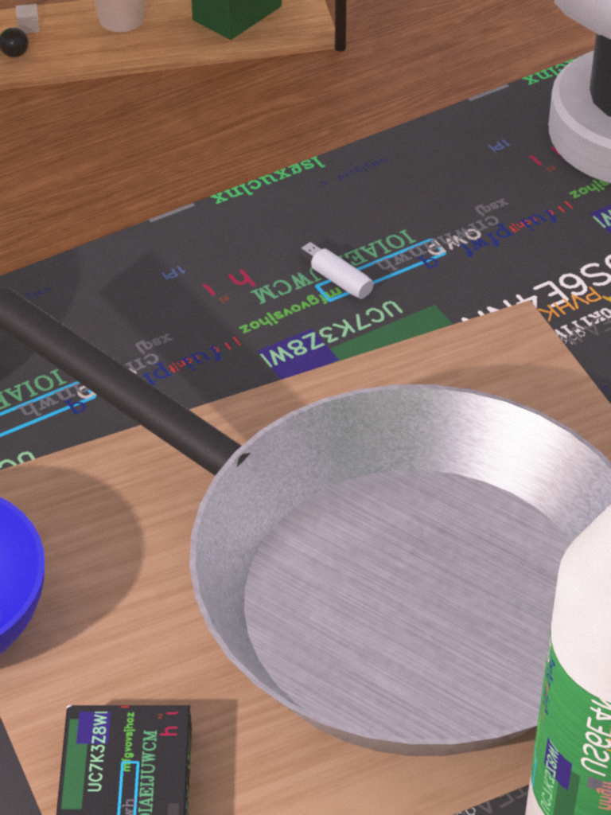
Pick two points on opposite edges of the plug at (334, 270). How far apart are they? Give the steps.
Physical size ≈ 1.5 cm
Edge pixels: (329, 279), (342, 259)
Size in the image = √((342 - 329)² + (279 - 259)²) = 24 px
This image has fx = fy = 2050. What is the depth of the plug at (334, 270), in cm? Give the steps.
Distance = focal length · physical size / size in the image = 2050 · 1.5 / 24 = 128.1 cm
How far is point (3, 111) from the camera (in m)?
2.67
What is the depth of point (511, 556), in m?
1.10
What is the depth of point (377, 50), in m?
2.76
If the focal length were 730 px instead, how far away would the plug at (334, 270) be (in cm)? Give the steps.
Distance = focal length · physical size / size in the image = 730 · 1.5 / 24 = 45.6 cm
